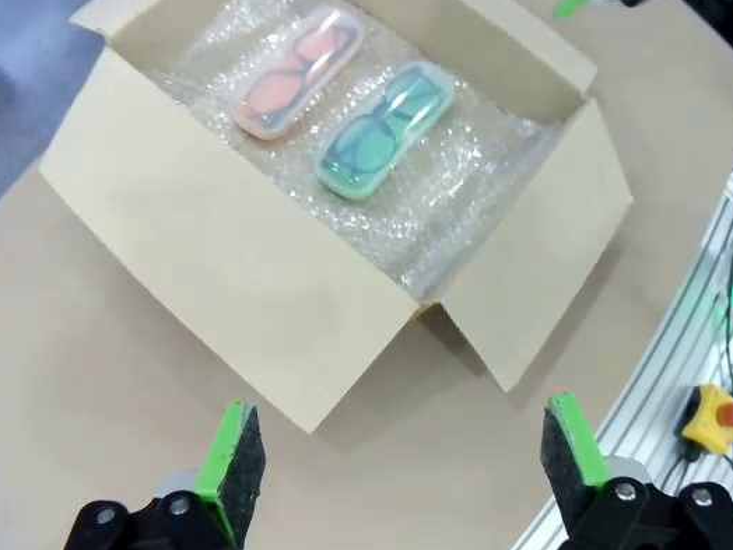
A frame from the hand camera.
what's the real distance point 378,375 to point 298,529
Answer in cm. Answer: 15.1 cm
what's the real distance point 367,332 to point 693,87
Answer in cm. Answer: 58.7 cm
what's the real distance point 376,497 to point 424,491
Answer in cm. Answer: 4.2 cm
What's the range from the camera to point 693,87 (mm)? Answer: 571 mm
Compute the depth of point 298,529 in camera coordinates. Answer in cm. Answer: 38.9 cm
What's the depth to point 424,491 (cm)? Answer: 41.0 cm
